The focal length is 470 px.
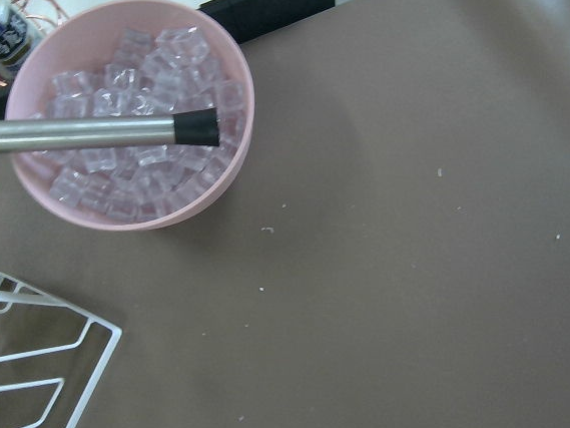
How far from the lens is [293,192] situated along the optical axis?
43.7cm

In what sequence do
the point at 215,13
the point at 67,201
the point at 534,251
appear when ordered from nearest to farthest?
the point at 67,201, the point at 534,251, the point at 215,13

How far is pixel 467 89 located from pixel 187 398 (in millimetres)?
382

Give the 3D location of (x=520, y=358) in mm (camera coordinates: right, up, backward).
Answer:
(196, -120, -385)

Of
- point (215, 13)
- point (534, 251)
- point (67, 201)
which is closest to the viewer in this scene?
point (67, 201)

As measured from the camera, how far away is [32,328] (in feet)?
1.40

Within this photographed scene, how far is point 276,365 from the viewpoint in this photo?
15.78 inches

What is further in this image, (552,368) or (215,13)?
(215,13)

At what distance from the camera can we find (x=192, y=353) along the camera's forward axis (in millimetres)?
410

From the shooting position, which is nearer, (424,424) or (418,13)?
(424,424)

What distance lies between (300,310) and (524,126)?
269mm

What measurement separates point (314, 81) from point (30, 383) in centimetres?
38.2

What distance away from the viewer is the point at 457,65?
1.485ft

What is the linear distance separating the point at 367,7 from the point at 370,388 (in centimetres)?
36.8

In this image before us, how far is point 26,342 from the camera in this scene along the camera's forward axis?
424 mm

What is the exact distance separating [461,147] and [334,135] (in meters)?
0.12

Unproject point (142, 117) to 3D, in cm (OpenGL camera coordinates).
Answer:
(-11.3, 7.6, -37.2)

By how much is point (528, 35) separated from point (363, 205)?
238 mm

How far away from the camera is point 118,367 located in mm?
412

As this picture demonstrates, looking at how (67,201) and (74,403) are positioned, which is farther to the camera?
(74,403)

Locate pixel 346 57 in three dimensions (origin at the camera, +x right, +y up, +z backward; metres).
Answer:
(0.061, 0.156, -0.466)

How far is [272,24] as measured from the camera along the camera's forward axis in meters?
0.48

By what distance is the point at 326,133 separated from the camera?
448mm
